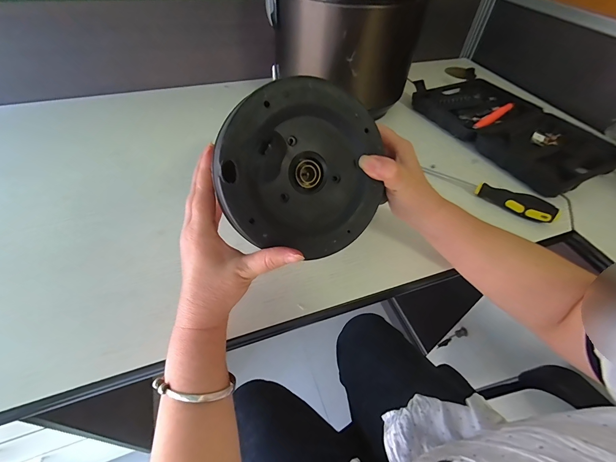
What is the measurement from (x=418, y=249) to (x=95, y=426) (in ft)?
2.254

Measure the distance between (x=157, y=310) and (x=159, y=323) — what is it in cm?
1.6

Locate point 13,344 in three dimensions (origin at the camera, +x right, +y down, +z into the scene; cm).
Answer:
(-28.2, 10.8, 28.6)

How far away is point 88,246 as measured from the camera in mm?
370

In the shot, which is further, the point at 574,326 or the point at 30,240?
the point at 30,240

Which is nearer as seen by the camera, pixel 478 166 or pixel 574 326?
pixel 574 326

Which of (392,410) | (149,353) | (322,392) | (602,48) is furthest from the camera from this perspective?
(322,392)

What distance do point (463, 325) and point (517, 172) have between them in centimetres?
41.0

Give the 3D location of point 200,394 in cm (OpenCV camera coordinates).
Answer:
(-8.3, 12.6, 23.1)

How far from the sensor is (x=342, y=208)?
10.85 inches

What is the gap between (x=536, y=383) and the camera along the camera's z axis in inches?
17.45

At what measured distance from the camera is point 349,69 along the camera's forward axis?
0.488m

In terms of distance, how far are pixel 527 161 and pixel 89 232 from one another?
654 millimetres

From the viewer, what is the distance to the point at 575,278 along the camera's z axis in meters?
0.312

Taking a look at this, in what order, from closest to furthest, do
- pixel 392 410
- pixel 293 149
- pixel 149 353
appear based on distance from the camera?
pixel 293 149
pixel 149 353
pixel 392 410

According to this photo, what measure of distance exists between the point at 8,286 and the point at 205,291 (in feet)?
0.836

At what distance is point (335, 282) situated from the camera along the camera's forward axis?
1.160 feet

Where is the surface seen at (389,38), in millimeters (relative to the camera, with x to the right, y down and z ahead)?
(131, -308, 479)

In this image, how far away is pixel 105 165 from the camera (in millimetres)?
459

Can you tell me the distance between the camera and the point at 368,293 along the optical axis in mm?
346

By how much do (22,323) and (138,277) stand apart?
10.9cm

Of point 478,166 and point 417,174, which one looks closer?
point 417,174

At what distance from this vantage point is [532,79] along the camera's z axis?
0.690 meters
